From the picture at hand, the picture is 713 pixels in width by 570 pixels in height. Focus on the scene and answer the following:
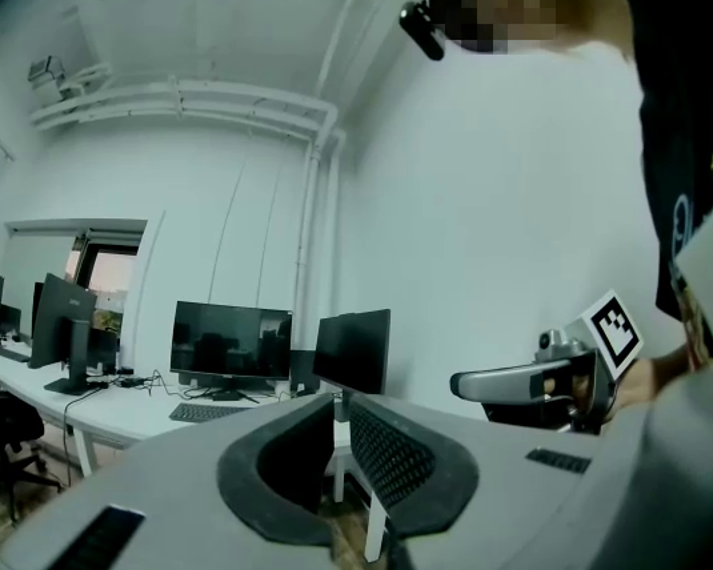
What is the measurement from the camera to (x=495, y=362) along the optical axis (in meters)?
0.575

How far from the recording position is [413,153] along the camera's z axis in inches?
44.58

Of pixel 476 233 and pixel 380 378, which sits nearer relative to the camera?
pixel 380 378

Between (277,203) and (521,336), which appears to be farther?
(277,203)

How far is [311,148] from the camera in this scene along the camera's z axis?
5.258ft

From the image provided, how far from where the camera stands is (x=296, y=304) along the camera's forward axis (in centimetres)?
122.1

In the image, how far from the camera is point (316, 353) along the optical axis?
1042 mm

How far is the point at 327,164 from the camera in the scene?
1.739m

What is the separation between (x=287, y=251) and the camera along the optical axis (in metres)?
1.368

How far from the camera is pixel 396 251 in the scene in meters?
1.142

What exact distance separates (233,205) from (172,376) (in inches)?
47.63

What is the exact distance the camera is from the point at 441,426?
0.063m

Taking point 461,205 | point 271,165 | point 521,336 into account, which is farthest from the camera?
point 271,165

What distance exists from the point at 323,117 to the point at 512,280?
1880 millimetres

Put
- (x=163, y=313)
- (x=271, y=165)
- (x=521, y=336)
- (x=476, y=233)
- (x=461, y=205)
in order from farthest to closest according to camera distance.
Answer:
(x=271, y=165)
(x=163, y=313)
(x=461, y=205)
(x=476, y=233)
(x=521, y=336)

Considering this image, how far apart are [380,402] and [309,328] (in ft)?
4.090

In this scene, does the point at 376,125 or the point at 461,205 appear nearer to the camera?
the point at 461,205

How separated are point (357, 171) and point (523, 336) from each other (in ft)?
6.116

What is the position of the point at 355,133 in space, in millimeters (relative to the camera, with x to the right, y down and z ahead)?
(9, -1769, 2072)

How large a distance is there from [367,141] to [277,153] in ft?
2.772

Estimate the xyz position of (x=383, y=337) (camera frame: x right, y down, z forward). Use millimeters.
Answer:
(94, 183, 684)

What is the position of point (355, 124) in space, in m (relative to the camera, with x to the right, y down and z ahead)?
(0.013, -1.961, 2.122)

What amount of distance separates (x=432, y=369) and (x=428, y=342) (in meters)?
0.115
